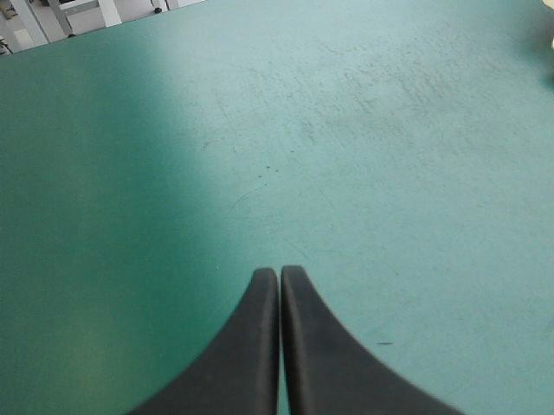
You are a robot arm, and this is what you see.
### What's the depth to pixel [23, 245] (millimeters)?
369 millimeters.

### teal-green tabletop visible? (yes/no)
Yes.

